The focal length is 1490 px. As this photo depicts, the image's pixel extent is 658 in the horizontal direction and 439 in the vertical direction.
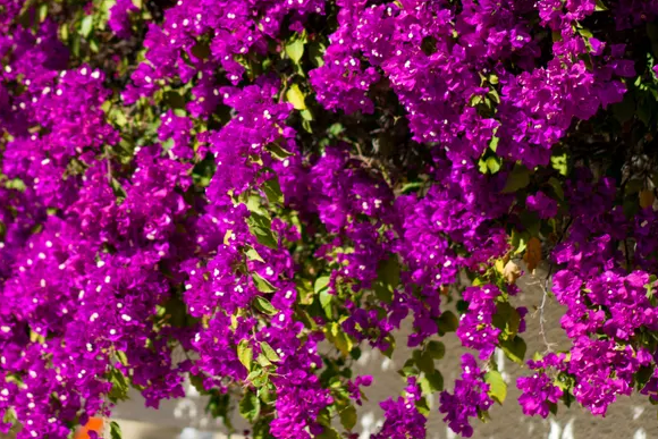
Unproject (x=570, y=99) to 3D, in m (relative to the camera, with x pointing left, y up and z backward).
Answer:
(-0.40, 0.20, -2.56)

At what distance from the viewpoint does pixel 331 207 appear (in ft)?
9.99

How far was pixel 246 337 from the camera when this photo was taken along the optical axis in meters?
2.95

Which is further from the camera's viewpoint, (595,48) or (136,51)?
(136,51)

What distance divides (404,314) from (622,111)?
702mm

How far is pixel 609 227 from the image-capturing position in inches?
111

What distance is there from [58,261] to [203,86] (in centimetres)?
52

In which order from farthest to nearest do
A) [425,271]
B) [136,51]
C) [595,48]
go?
1. [136,51]
2. [425,271]
3. [595,48]

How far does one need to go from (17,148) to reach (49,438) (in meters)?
0.67

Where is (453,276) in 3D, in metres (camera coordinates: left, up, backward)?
(-0.24, -0.11, -2.98)

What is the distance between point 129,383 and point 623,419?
1.23 m

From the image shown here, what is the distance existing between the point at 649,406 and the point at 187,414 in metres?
1.80

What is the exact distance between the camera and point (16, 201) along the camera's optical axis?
384 centimetres

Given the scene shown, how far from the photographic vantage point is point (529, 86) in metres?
2.58

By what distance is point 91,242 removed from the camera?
3.23 metres

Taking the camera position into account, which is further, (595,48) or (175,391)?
(175,391)

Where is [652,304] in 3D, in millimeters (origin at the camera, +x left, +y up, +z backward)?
(-570, -148, -2729)

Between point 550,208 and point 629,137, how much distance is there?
251 millimetres

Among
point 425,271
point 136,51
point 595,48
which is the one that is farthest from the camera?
point 136,51

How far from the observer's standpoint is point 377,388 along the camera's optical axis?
14.6 feet

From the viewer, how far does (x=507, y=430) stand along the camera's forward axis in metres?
4.05

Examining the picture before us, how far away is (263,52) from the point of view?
3.02 m

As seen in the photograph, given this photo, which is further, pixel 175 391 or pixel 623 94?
pixel 175 391
